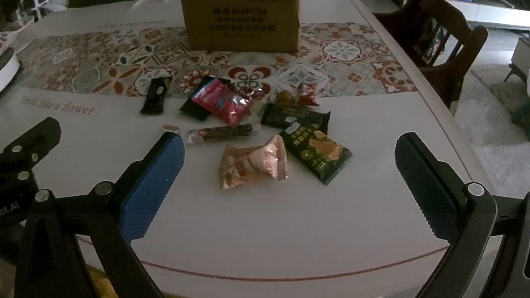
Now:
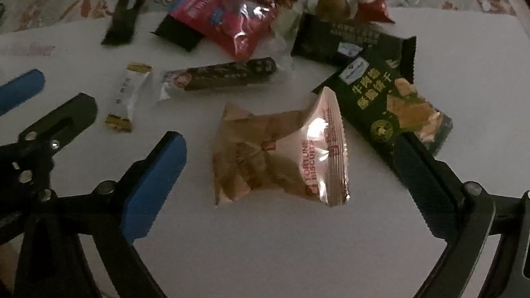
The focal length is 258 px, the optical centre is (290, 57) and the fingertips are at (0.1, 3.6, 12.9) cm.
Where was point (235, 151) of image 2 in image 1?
[233, 158]
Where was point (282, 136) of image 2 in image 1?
[255, 150]
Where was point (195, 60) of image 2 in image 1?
[207, 125]
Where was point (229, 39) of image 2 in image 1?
[227, 114]
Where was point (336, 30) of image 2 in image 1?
[285, 110]
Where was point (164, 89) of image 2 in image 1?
[191, 137]
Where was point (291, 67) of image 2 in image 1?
[260, 128]
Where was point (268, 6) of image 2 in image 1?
[248, 98]
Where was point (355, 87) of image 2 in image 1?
[292, 135]
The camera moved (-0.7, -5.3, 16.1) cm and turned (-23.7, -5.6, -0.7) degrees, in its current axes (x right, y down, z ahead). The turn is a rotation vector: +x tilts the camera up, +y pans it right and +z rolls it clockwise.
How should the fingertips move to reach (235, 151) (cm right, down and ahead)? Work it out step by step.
In image 1: (233, 158)
Lens distortion: too large to triangulate
Estimated depth ~ 12.2 cm
Right of the camera ~ -2.7 cm
Down from the camera ~ 4.8 cm
From the fingertips = (right, down, depth) - fingertips = (-2.7, 4.8, 12.2) - (0.1, 3.6, 12.9) = (-2.8, 1.2, -0.7) cm
Between the fingers? maybe
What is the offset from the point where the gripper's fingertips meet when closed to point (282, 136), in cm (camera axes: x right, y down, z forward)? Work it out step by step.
In image 1: (255, 150)
Lens distortion: small
Without the rotation = (255, 150) rotated by (23.7, 5.6, 0.7) degrees = (282, 39)
Parallax in y = 39 - 136 = -97 px
Pixels from centre = 39 - 57 = -18 px
Depth = (focal length * move down - pixels from centre * move ahead) / parallax = (258 * (-5.3) - (-18) * 16.1) / (-97) = (-1367.4 - (-289.8)) / (-97) = -1077.6 / (-97) = 11.1 cm
Right of the camera = (x - centre x) * depth / focal length = (282 - 290) * 11.1 / 258 = -0.3 cm
Down from the camera = (y - centre y) * depth / focal length = (136 - 57) * 11.1 / 258 = 3.4 cm
From the fingertips = (right, down, depth) - fingertips = (-0.3, 3.4, 11.1) - (0.1, 3.6, 12.9) = (-0.4, -0.2, -1.8) cm
Between the fingers? yes
